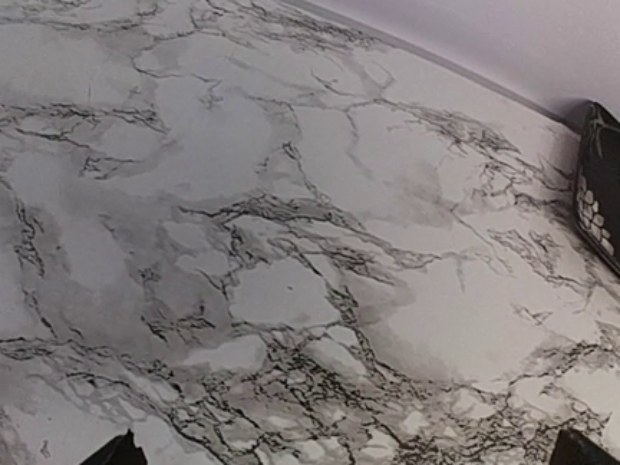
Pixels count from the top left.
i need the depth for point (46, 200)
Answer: approx. 23.3 centimeters
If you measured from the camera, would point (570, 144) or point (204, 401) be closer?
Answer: point (204, 401)
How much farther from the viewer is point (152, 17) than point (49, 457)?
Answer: approx. 13.5 centimeters
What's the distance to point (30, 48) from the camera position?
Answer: approx. 27.2 centimeters
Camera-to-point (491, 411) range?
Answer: approx. 25.8 centimeters
